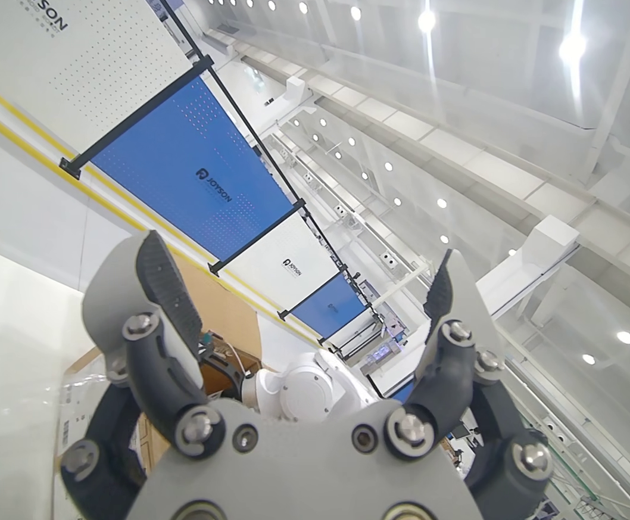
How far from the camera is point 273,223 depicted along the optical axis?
2.85m

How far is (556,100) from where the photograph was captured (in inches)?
248.94

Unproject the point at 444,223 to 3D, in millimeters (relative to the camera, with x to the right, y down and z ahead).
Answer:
(4222, -1203, 9302)

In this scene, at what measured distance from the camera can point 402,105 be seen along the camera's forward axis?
8.88 meters

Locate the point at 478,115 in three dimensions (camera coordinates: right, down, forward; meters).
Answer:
(4.631, -4.070, 7.738)

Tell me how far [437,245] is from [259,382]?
985.6 cm

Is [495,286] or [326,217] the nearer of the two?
[495,286]

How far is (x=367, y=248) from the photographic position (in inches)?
375.42

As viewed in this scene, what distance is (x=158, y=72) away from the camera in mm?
1622

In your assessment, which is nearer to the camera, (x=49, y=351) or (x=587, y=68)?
(x=49, y=351)

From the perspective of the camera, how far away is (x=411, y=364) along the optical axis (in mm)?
6872

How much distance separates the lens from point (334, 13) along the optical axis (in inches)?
326.48

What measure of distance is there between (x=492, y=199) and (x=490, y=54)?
3.74 meters

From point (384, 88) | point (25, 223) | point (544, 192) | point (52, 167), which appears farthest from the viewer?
point (384, 88)

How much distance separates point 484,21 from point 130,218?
8.62 meters

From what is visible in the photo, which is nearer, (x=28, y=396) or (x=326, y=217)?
(x=28, y=396)

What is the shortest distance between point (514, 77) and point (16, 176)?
933.4cm

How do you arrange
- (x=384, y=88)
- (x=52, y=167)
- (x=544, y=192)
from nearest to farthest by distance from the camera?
(x=52, y=167) < (x=544, y=192) < (x=384, y=88)

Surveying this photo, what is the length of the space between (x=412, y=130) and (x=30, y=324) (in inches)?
388.66

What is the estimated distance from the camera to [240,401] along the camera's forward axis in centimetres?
42.6

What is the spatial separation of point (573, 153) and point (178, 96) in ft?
29.53

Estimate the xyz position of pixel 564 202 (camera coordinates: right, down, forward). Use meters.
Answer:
(5.932, -1.351, 6.546)

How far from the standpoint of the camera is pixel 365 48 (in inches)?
343.94
